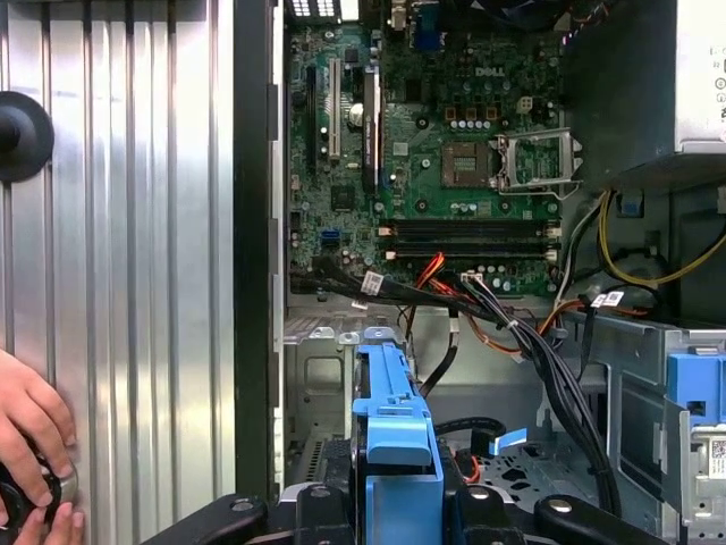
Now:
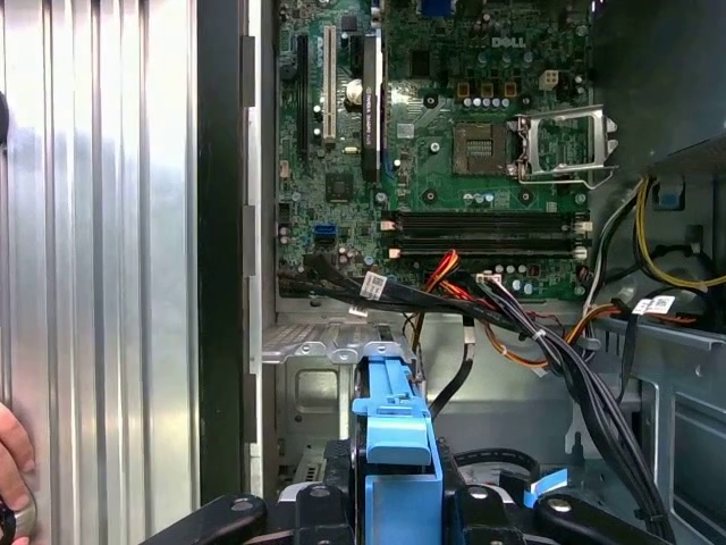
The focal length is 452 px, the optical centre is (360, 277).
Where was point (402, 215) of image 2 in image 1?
[397, 222]
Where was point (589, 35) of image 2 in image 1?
[560, 66]
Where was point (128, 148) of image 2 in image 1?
[158, 163]
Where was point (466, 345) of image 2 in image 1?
[452, 334]
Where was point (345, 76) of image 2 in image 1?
[348, 102]
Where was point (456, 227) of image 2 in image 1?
[444, 233]
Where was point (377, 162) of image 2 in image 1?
[375, 179]
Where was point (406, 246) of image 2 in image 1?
[401, 249]
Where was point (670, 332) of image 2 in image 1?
[622, 321]
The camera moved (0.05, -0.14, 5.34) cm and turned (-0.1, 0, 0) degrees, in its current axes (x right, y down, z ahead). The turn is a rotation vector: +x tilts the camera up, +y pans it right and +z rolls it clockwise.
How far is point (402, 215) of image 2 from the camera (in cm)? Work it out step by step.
Same point in image 1: (397, 222)
Lens distortion: small
Without the rotation = (397, 222) rotated by (0.1, 0, 0) degrees = (397, 221)
Parallax in y = 221 - 215 = 6 px, too small to triangulate
Estimated depth ≈ 34.5 cm
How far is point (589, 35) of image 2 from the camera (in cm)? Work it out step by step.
Same point in image 1: (560, 66)
Lens distortion: small
Without the rotation = (560, 66) rotated by (0.1, 0, 0) degrees = (560, 65)
Parallax in y = 65 - 35 = 30 px
Pixels from centre = 65 - 277 = -212 px
Depth = (focal length · move down - pixels from centre · move ahead) / parallax = (452 · (-0.14) - (-212) · 5.34) / 30 = (-63.28 - (-1132.08)) / 30 = 1068.8 / 30 = 35.6 cm
